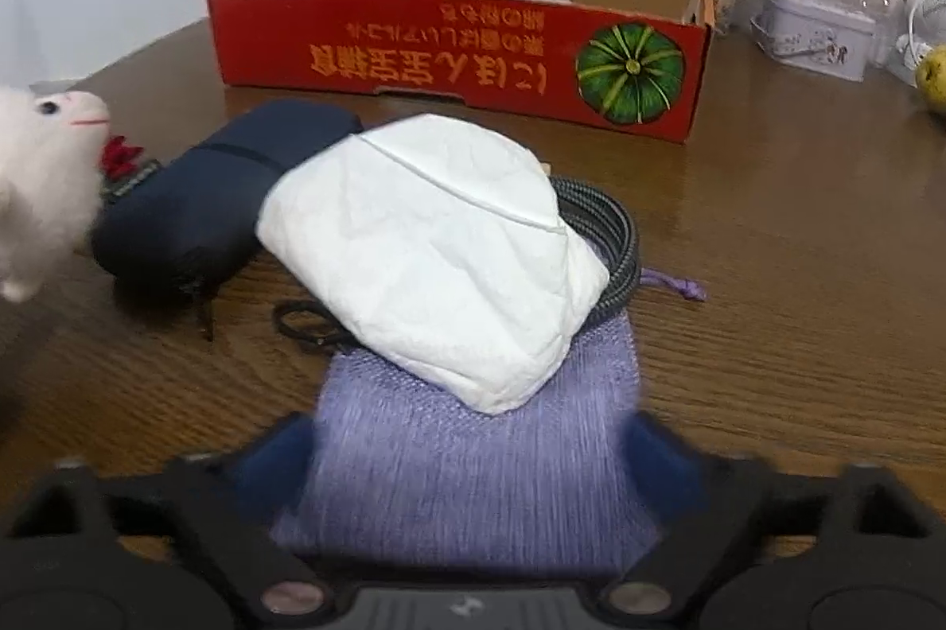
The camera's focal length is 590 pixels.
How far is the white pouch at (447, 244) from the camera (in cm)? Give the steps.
Actual size: about 7.9 cm
Edges: (381, 356), (511, 139)
Size in the image = sqrt((511 - 381)^2 + (356 - 139)^2) = 253 px
Distance from the camera = focal length * actual size / size in the image = 590 * 7.9 / 253 = 18.4 cm
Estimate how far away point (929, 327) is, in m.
0.194
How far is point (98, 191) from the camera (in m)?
0.145
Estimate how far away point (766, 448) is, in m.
0.157
